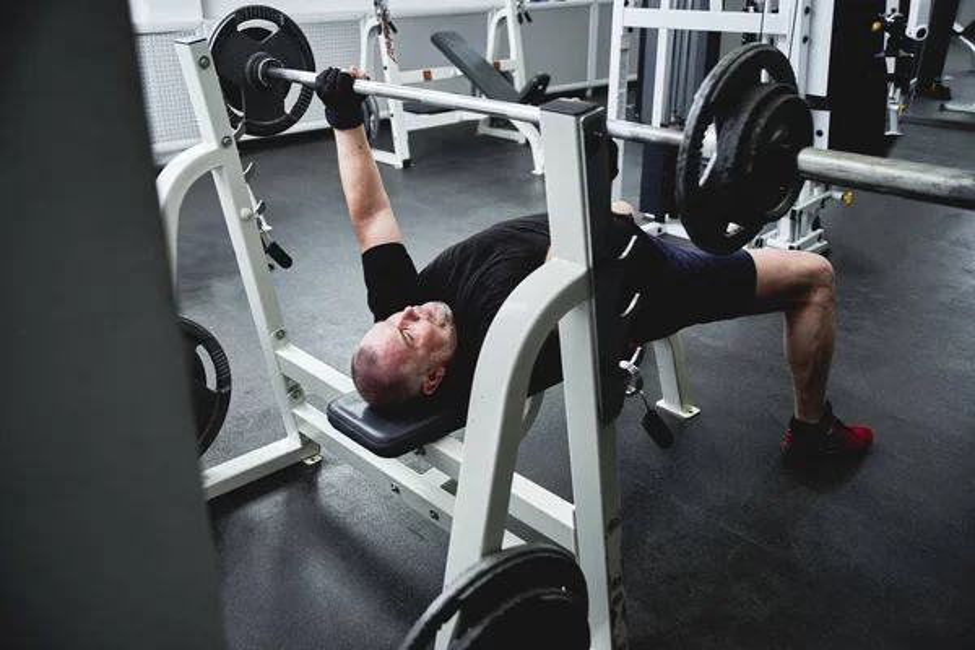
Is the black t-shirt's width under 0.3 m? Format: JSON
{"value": false}
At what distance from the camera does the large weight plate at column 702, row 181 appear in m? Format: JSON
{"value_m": 2.26}
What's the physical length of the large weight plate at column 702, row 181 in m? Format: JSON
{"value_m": 0.41}
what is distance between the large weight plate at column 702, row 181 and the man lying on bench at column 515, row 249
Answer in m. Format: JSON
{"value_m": 0.88}
